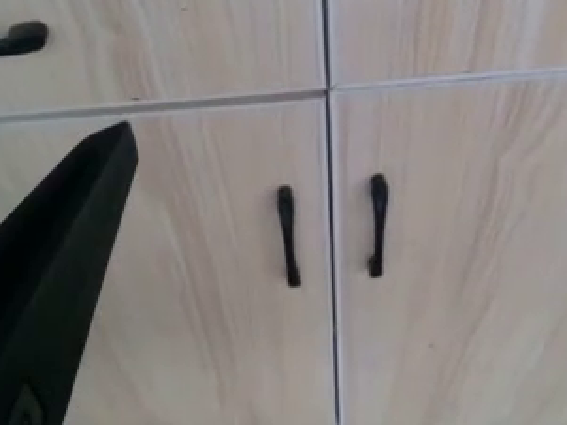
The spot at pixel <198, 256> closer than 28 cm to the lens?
nope
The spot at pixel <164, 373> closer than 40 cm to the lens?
nope
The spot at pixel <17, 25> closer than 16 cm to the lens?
nope
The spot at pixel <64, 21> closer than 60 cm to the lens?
yep
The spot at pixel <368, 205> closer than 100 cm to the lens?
yep
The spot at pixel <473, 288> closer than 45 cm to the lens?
nope
